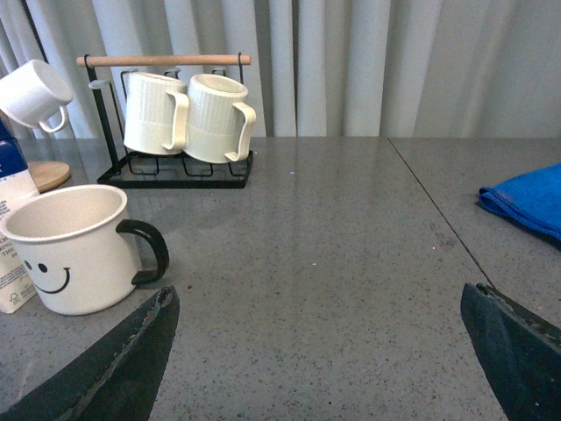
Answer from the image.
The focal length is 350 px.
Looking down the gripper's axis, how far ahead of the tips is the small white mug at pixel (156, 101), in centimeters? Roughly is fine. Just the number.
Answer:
39
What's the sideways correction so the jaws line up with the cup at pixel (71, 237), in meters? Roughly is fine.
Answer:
left by 0.17
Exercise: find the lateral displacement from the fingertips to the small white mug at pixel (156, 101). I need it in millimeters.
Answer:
left by 173
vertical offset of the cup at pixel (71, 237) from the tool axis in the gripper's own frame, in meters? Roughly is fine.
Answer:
down by 0.08
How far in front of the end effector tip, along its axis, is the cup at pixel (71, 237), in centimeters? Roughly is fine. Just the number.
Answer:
14
